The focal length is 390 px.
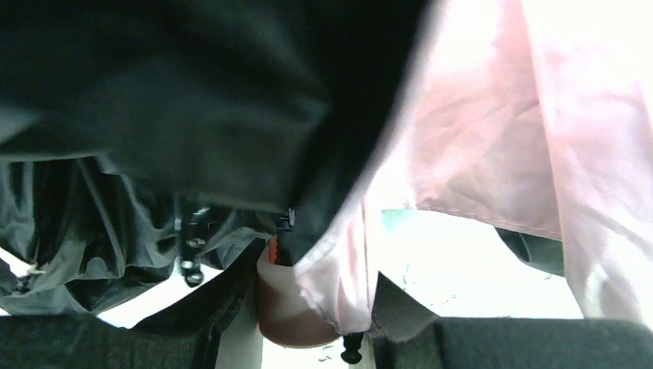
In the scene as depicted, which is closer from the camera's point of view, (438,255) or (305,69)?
(305,69)

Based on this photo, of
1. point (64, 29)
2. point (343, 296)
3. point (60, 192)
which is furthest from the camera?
point (60, 192)

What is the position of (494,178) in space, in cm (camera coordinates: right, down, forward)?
(7.8, -0.3, 17.9)

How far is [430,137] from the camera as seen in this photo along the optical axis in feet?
0.60

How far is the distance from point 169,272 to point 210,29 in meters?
0.12

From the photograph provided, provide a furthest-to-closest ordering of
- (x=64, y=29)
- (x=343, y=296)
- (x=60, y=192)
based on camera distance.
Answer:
(x=60, y=192) > (x=64, y=29) > (x=343, y=296)

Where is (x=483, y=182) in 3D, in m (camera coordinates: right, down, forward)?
(0.073, -0.001, 0.180)

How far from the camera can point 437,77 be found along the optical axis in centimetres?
18.2

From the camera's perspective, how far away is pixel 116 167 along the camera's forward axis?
0.17 meters

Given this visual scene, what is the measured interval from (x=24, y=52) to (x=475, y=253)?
0.22 m

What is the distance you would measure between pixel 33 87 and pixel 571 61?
0.757 ft

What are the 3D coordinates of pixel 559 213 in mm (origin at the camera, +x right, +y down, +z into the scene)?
(107, 13, 175)

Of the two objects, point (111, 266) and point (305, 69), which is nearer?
point (305, 69)

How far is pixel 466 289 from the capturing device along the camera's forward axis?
0.657 feet

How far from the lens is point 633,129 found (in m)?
0.17

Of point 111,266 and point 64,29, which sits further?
point 111,266

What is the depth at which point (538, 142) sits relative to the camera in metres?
0.18

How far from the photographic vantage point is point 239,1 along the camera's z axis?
16.0 centimetres

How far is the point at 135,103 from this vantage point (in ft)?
0.54

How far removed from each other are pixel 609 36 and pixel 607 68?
0.01m

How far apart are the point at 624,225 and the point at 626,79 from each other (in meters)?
0.06

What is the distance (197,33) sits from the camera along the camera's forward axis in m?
0.16
